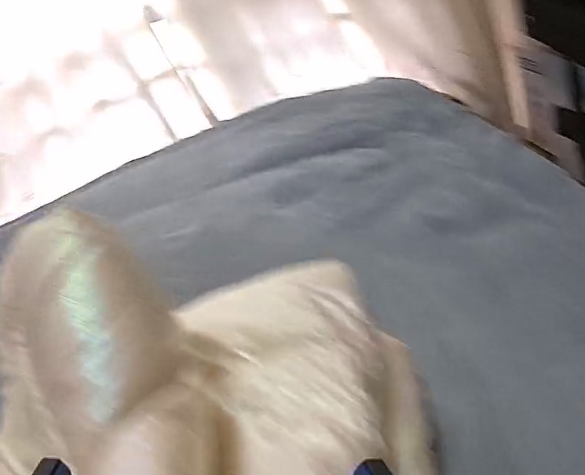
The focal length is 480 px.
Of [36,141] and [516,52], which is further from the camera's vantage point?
[36,141]

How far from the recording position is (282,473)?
177 millimetres

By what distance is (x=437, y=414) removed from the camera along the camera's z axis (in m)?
0.34

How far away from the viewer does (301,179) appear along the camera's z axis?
0.76 meters

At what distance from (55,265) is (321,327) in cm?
14.2

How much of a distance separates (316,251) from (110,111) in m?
0.91

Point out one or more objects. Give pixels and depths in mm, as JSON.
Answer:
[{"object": "blue-grey bed cover", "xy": [484, 236], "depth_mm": 509}]

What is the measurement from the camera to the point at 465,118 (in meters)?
0.80

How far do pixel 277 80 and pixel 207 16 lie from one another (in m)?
0.24

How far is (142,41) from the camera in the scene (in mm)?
1140

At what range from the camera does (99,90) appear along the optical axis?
119.7cm

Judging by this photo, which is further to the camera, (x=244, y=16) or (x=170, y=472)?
(x=244, y=16)

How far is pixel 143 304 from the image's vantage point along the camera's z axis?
212 millimetres

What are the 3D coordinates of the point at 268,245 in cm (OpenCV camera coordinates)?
(-3.1, 1.0, 62.7)

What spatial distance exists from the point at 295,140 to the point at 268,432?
0.77m

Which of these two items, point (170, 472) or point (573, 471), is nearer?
point (170, 472)

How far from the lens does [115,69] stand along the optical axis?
1175 millimetres

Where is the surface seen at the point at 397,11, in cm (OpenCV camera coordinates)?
(26.8, -55.4, 106.7)
